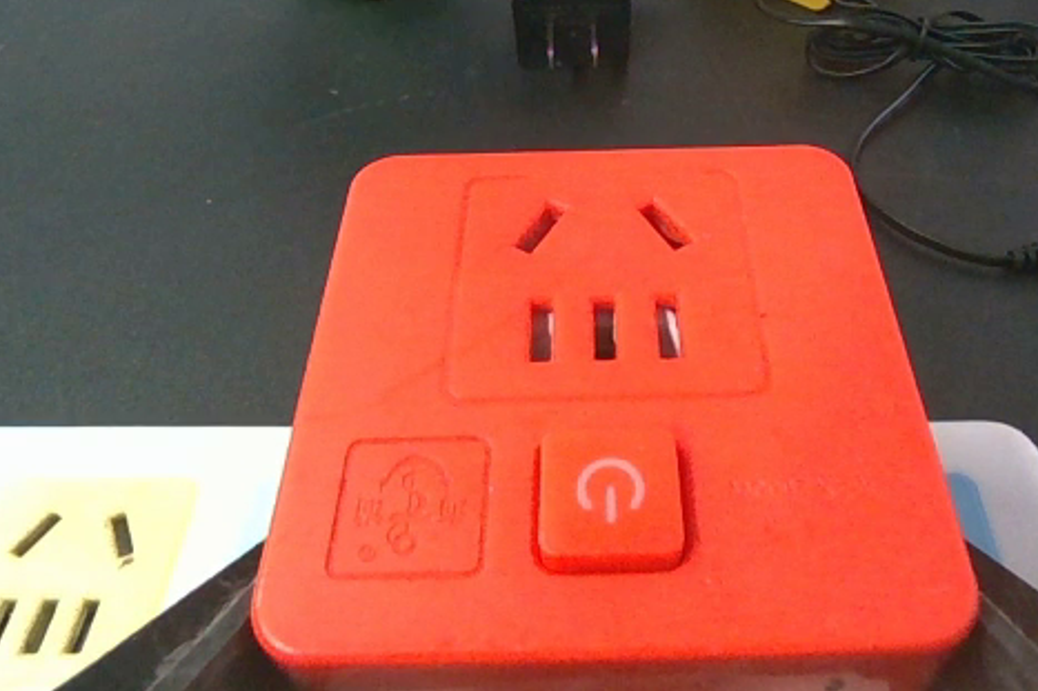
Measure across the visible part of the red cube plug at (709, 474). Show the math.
True span ≈ 5.8 cm
Edges: (285, 474), (941, 474)
Span in pixels = 941 - 285 = 656 px
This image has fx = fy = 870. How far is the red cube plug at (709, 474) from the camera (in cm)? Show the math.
Depth = focal length × true span / span in pixels = 870 × 5.8 / 656 = 7.7 cm
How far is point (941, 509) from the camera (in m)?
0.073
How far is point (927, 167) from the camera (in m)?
0.237
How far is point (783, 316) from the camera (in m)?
0.088
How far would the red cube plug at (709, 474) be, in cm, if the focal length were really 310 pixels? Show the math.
Depth = focal length × true span / span in pixels = 310 × 5.8 / 656 = 2.7 cm
